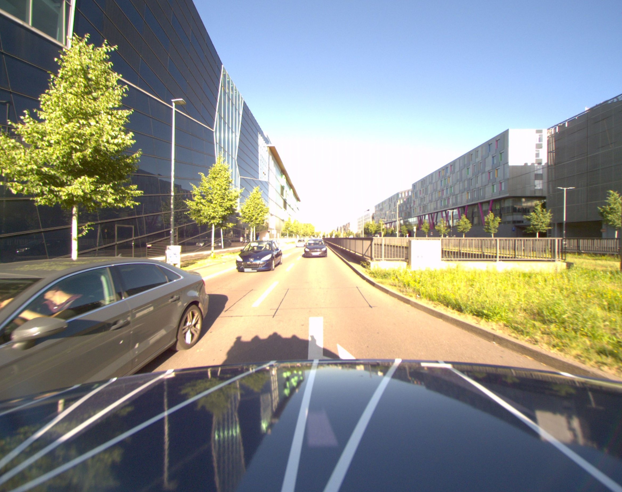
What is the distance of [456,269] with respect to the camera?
9.31 m

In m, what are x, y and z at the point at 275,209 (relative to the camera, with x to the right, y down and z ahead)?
(-9.41, -9.83, 65.12)

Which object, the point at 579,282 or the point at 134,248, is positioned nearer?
the point at 579,282

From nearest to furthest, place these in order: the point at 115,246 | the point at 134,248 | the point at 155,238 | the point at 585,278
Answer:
the point at 585,278 < the point at 115,246 < the point at 134,248 < the point at 155,238

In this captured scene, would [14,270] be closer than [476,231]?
Yes

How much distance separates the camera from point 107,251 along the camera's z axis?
13854 mm

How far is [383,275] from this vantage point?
8447mm

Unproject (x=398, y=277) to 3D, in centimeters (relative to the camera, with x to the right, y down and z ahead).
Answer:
(302, 109, 832)

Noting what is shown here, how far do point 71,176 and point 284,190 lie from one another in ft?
241

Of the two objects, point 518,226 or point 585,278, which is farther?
point 518,226

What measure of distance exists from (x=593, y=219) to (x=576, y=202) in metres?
4.20

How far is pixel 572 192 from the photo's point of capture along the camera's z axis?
43251 mm

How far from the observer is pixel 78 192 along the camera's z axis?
6.63m

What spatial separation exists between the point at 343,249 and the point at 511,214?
2415 inches

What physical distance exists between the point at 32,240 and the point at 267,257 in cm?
962

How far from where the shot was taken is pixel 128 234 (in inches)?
603

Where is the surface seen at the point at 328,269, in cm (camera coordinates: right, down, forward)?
(90, 116, 1229)

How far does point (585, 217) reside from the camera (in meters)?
40.1

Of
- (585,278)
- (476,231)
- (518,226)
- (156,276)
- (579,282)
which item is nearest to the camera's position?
(156,276)

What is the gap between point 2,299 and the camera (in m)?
1.95

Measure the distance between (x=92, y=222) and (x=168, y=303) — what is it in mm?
13799

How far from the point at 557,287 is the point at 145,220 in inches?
819

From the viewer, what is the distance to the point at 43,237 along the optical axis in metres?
10.7
